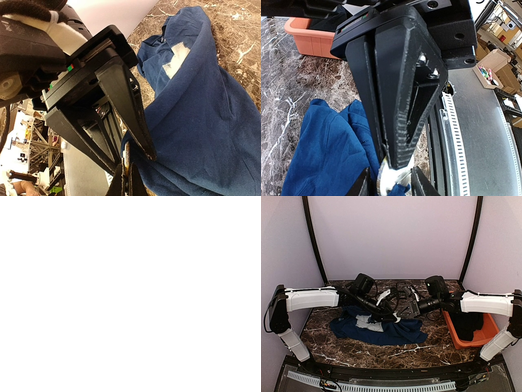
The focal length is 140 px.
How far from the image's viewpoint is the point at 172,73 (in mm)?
303

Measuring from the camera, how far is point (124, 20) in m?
0.57

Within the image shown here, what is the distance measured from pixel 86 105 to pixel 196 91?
0.511ft

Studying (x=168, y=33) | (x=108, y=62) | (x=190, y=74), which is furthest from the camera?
(x=168, y=33)

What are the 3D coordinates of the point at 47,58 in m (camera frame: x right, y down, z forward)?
(-0.033, -0.016, 0.050)

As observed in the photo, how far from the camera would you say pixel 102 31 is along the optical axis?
3.73 inches

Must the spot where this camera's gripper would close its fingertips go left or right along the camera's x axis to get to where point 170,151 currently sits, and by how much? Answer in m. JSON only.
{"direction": "right", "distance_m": 0.044}

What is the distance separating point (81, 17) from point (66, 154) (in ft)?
2.30

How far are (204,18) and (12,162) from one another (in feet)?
11.80

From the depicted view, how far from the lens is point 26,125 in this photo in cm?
293.0

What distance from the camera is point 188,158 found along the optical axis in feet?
0.43

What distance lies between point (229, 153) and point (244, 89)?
4.72 inches

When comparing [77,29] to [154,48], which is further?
[154,48]

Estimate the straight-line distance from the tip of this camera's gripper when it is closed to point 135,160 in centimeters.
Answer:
2.6

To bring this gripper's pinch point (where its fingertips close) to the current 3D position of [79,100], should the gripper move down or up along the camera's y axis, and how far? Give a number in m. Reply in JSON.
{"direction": "up", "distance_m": 0.050}

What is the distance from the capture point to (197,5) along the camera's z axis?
0.34m

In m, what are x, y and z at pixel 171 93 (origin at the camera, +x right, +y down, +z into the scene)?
(0.050, -0.005, 0.153)

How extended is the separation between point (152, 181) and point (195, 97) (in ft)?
0.42

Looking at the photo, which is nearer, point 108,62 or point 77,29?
point 108,62

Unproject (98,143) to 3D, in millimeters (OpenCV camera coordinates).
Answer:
(-27, 44, 130)

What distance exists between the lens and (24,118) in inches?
115.59

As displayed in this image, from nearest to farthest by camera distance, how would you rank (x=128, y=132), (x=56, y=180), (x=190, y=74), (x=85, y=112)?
(x=128, y=132)
(x=85, y=112)
(x=190, y=74)
(x=56, y=180)

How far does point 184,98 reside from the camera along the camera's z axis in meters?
0.18

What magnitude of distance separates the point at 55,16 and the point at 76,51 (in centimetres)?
3.7

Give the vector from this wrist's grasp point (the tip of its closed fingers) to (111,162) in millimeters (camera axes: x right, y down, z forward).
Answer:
(-13, 2, 16)

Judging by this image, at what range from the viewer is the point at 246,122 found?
0.16 m

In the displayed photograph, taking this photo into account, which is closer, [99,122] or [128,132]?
[128,132]
